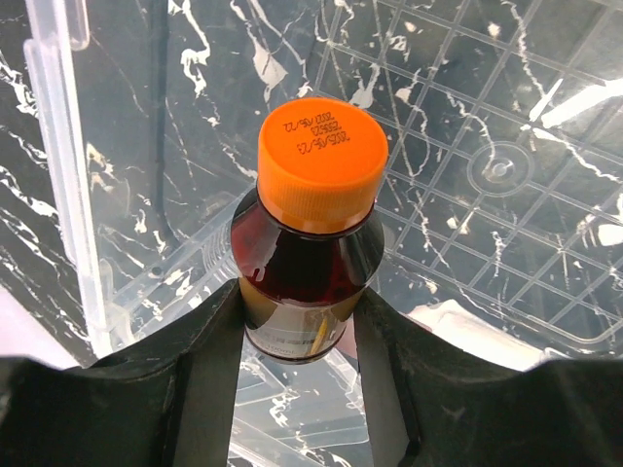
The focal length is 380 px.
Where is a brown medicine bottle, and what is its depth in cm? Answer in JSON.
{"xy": [308, 229], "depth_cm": 8.5}
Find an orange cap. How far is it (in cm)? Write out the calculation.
Position in the image: (323, 148)
Endpoints: (322, 98), (322, 233)
Apparent size = 233 - 98 = 135 px
Real size ≈ 3.0 cm
Distance = focal length * real size / apparent size = 380 * 3.0 / 135 = 8.4 cm
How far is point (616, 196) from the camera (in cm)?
15.5
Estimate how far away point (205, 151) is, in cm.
22.0
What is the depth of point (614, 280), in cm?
17.4
